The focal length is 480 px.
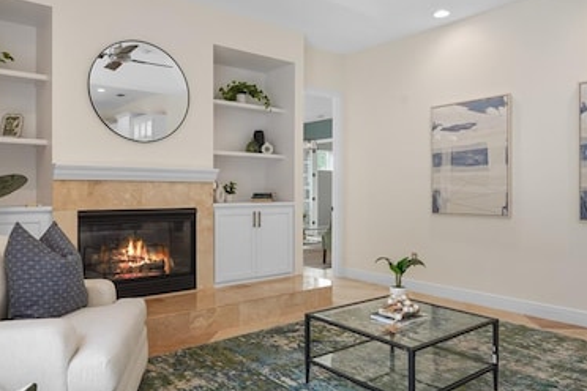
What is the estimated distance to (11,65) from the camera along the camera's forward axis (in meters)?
3.90

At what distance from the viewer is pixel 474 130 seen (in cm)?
453

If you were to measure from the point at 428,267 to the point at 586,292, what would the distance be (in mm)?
1527

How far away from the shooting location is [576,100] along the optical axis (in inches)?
151

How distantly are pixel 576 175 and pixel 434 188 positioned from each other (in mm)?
1362

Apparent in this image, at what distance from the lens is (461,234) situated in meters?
4.66

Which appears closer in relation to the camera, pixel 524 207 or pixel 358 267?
pixel 524 207

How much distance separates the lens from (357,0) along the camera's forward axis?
4293mm

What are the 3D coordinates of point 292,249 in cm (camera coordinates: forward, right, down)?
(494, 0, 56)

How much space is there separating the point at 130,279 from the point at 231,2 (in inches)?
100

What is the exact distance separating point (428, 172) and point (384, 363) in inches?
108

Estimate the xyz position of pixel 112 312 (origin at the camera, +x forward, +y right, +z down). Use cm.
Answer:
(243, -90, 59)

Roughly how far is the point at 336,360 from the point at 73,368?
1.38 meters

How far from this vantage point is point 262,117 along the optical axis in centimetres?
531

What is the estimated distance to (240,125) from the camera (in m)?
5.21

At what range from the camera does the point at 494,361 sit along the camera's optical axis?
2502 mm

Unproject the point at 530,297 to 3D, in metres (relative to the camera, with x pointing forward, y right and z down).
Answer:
(4.11, 2.10, 0.90)

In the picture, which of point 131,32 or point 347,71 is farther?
point 347,71

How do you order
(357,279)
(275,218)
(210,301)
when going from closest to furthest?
(210,301), (275,218), (357,279)

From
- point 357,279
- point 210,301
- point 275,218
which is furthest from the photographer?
point 357,279

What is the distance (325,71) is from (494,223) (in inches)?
107

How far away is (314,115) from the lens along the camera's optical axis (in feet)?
28.5
